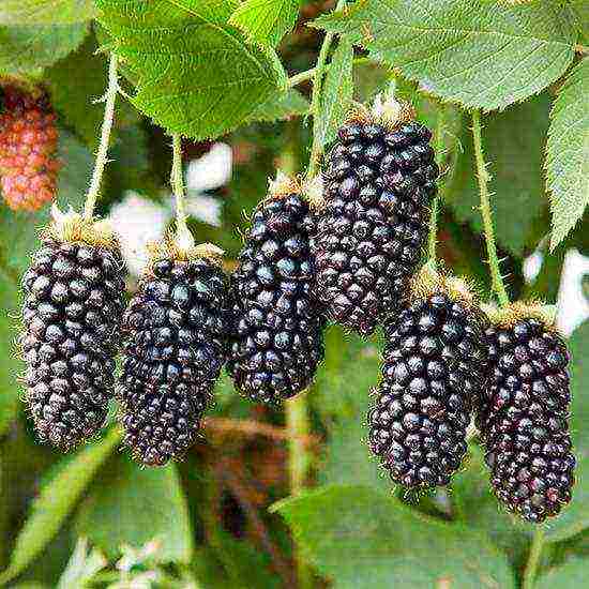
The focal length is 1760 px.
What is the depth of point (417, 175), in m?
0.299
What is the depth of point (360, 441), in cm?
47.3
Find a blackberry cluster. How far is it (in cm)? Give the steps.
Location: (372, 220)
Opposite edges: (352, 327), (389, 130)
Size in pixels = sqrt((389 - 352)^2 + (327 - 130)^2) = 200 px
Real size ≈ 3.4 cm
Depth = focal length * real size / size in pixels = 1760 * 3.4 / 200 = 29.9 cm
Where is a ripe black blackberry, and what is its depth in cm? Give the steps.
Location: (72, 329)
Opposite edges: (63, 449), (78, 215)
Size in pixels = sqrt((78 - 63)^2 + (449 - 215)^2) = 234 px
Real size ≈ 4.1 cm
Depth = focal length * real size / size in pixels = 1760 * 4.1 / 234 = 30.8 cm
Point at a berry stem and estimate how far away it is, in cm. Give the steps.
Location: (487, 212)
Opposite edges: (472, 111), (500, 304)
Size in pixels = sqrt((500 - 472)^2 + (304 - 111)^2) = 195 px
Real size ≈ 3.6 cm
Depth = focal length * real size / size in pixels = 1760 * 3.6 / 195 = 32.5 cm
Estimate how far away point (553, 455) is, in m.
0.308
